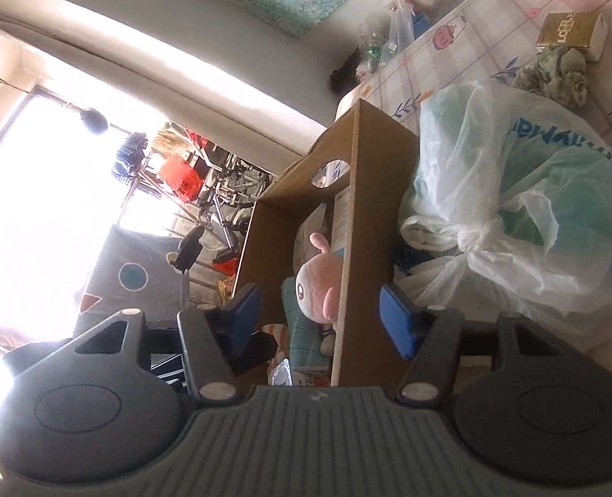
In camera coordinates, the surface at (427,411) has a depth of 2.2 inches.
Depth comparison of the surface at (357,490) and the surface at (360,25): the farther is the surface at (360,25).
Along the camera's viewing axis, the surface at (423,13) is 56.3 inches out.
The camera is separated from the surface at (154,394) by 2.3 inches.
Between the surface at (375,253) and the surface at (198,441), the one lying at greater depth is the surface at (375,253).
